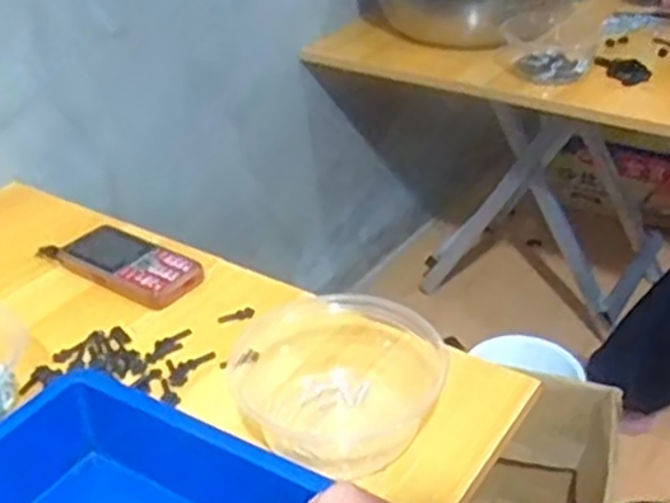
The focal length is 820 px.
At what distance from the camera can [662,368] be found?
3.719 feet

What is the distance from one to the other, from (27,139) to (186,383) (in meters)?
0.426

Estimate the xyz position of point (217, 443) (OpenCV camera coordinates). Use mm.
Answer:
(-66, 108, 470)

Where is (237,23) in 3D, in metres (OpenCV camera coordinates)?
(-0.137, -0.320, 1.143)

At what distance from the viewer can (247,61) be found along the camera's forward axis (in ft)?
3.860

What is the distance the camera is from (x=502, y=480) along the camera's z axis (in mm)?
1088

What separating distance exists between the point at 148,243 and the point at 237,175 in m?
0.494

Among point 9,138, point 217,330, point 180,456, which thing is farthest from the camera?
point 9,138

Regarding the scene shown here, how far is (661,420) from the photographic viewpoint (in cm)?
121.1

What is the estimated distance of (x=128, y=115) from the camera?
3.303 feet

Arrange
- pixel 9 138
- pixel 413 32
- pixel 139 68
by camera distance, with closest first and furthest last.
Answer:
1. pixel 9 138
2. pixel 139 68
3. pixel 413 32

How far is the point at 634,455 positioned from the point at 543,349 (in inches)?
8.26

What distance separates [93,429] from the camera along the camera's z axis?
20.83 inches

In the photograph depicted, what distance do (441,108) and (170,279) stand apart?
1.116 metres

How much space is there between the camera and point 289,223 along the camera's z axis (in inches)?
53.20

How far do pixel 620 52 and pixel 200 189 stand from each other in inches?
24.58

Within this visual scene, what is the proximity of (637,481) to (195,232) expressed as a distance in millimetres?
737

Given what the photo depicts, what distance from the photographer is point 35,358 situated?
64.4cm

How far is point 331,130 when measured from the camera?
1.363 m

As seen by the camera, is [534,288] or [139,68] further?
[534,288]

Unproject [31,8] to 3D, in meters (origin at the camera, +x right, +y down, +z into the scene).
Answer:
(-0.313, -0.251, 0.842)

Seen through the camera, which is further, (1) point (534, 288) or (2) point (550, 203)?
(1) point (534, 288)

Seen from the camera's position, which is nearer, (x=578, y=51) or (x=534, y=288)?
(x=578, y=51)
